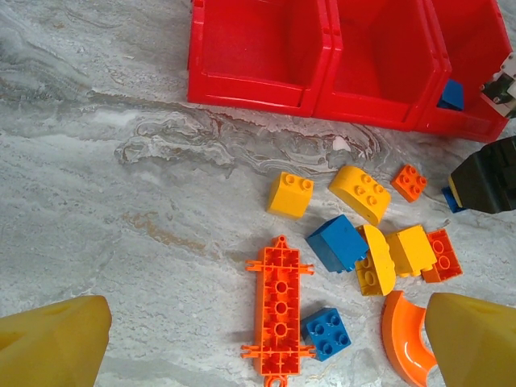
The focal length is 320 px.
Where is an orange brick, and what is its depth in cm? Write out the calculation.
Location: (409, 183)
Opposite edges: (399, 172), (420, 193)
Size in the image = √((420 − 399)² + (193 − 172)²) = 30 px
Real size ≈ 3.3 cm
Depth = focal length × real size / size in the image = 320 × 3.3 / 30 = 35.2 cm
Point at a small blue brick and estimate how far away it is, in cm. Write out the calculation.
Location: (323, 330)
Opposite edges: (306, 343), (343, 324)
Size in the image = √((343 − 306)² + (343 − 324)²) = 42 px
Real size ≈ 3.5 cm
Depth = focal length × real size / size in the image = 320 × 3.5 / 42 = 26.7 cm
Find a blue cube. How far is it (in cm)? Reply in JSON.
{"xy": [452, 98], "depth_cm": 37.1}
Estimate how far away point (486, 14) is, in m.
0.386
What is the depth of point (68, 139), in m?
0.265
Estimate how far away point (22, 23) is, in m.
0.284
